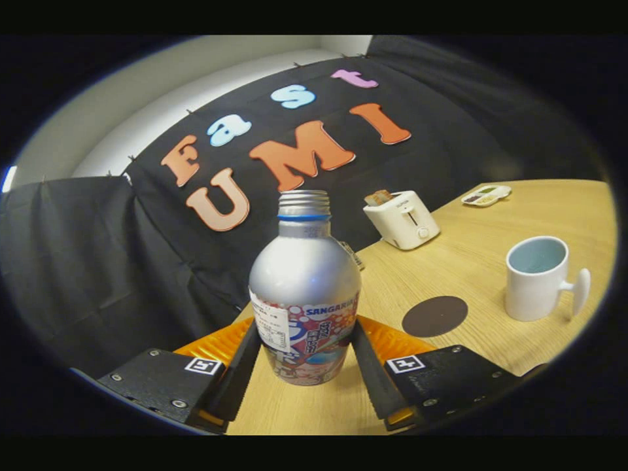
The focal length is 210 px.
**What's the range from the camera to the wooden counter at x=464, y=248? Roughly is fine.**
38 centimetres

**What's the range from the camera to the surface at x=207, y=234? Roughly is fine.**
100 centimetres

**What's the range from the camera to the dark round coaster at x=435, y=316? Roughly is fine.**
27 centimetres

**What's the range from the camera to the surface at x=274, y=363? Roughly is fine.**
12 centimetres

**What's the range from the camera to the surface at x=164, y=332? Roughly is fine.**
72 centimetres

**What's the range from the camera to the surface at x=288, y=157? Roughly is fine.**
87 centimetres

